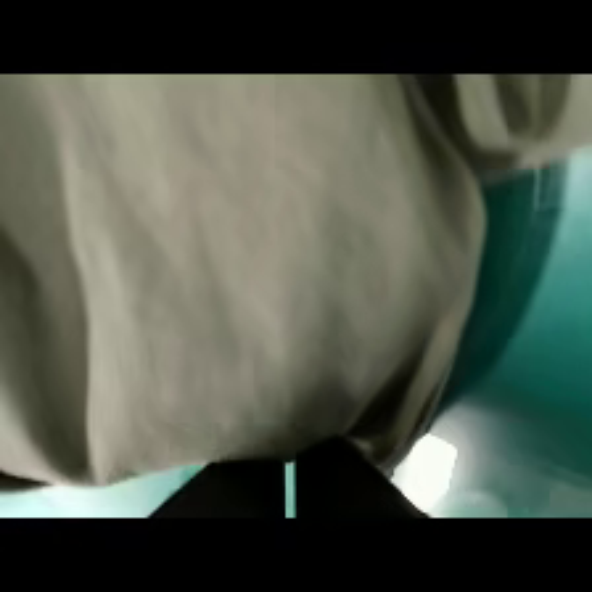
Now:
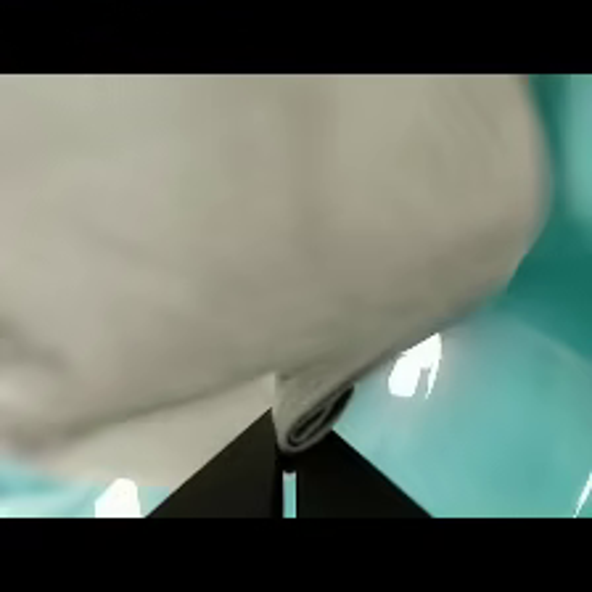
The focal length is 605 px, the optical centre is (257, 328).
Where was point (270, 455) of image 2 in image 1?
on the gripper
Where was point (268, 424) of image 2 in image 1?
on the gripper
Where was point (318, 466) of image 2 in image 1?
on the gripper
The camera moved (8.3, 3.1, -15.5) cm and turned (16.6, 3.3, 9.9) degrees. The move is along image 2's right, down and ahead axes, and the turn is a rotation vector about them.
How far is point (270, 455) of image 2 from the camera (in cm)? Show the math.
Same point in image 1: it moves with the camera, so can't triangulate
Estimated depth ≈ 13.2 cm
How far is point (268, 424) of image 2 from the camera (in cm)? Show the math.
Same point in image 1: it moves with the camera, so can't triangulate
Estimated depth ≈ 15.2 cm
